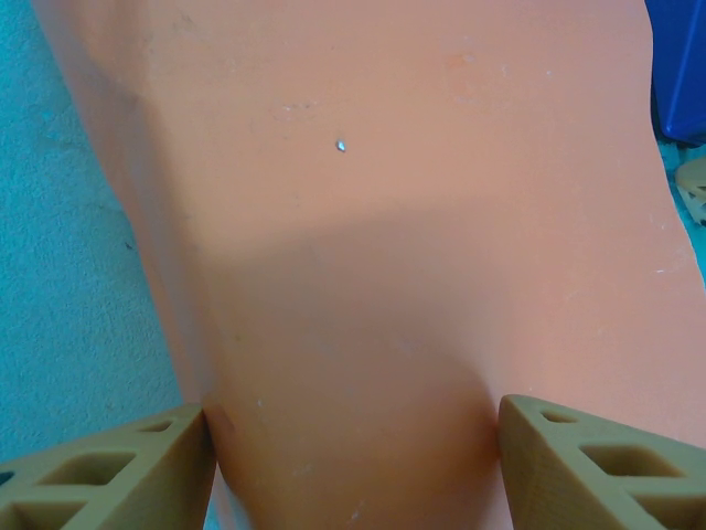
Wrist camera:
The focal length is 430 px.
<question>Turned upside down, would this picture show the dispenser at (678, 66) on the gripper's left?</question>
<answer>yes</answer>
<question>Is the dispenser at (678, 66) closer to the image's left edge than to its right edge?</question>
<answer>no</answer>
